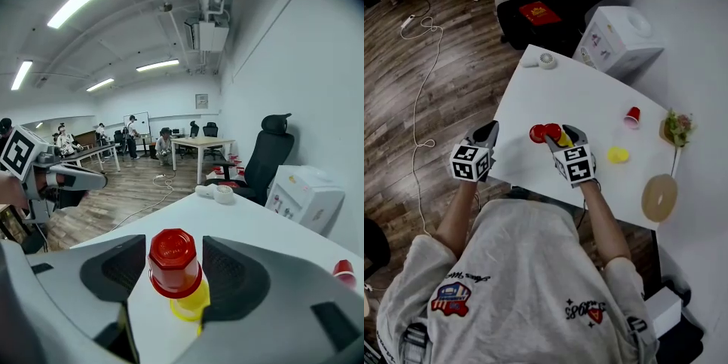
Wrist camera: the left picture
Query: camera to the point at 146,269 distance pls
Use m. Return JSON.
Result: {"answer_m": 0.21}
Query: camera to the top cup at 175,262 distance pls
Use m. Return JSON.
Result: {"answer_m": 0.08}
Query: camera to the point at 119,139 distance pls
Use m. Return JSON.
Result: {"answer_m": 4.67}
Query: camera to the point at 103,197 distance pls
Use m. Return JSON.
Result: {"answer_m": 1.81}
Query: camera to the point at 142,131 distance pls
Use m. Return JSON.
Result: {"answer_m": 4.48}
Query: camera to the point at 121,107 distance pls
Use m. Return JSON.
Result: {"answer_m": 4.15}
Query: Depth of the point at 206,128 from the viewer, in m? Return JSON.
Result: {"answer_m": 3.53}
